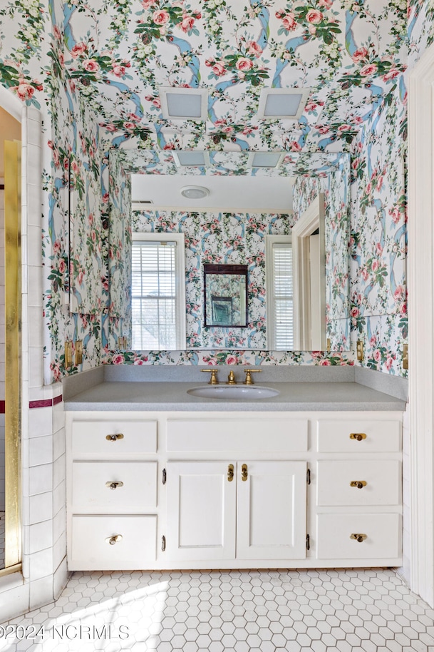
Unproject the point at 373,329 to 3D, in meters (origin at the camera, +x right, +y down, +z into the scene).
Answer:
(0.83, 0.02, 1.99)

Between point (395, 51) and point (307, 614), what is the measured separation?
234cm

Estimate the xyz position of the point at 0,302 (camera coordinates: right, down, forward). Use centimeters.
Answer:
(-132, -15, 227)

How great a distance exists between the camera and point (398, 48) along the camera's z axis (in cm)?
159

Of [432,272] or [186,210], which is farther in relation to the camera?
[186,210]

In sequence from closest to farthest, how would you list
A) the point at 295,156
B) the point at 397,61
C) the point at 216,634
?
the point at 216,634 < the point at 397,61 < the point at 295,156

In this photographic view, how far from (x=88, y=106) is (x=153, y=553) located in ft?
6.99

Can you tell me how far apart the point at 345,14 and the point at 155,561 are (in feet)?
8.07

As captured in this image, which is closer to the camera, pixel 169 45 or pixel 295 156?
pixel 169 45

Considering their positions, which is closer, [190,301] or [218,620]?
[218,620]

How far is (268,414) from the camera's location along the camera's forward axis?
1.64 meters

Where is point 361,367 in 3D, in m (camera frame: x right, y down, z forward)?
(0.82, 0.24, 2.12)

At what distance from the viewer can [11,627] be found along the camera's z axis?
1.40 metres

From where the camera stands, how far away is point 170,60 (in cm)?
161

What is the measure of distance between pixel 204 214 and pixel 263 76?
741 mm

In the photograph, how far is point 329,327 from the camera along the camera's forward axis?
223 centimetres

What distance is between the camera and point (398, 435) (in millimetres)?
1664

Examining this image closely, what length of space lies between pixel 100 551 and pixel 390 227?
6.50 feet

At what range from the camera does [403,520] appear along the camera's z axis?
5.48 feet

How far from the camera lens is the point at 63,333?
1.64 metres

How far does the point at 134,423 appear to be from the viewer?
163 cm

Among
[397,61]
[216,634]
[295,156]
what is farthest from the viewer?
[295,156]

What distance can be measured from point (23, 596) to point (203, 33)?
238 cm
